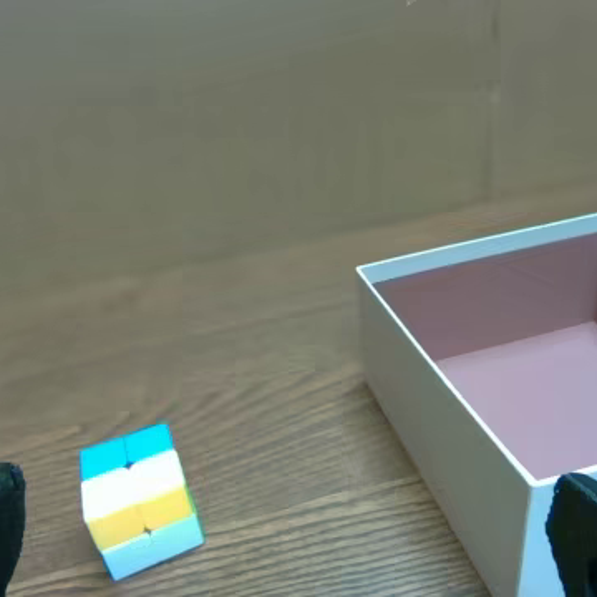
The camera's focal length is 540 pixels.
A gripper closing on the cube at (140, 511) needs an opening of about 5 centimeters.
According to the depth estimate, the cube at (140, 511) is 26 centimeters from the camera.
